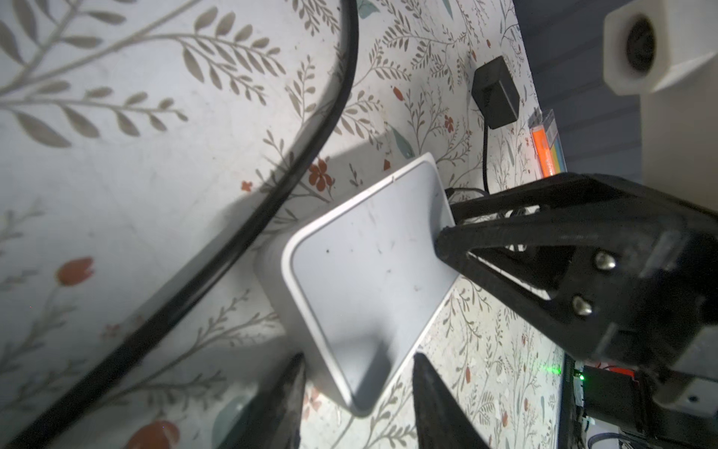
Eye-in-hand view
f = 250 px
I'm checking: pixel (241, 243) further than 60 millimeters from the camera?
Yep.

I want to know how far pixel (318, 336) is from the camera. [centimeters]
The depth is 8.1 centimeters.

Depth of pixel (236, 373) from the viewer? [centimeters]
Looks like 8.4 centimeters.

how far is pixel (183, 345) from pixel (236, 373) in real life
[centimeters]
approx 1.9 centimeters

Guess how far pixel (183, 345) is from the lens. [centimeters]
That's 7.5 centimeters.

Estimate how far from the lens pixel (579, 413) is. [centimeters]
34.8 centimeters or so.

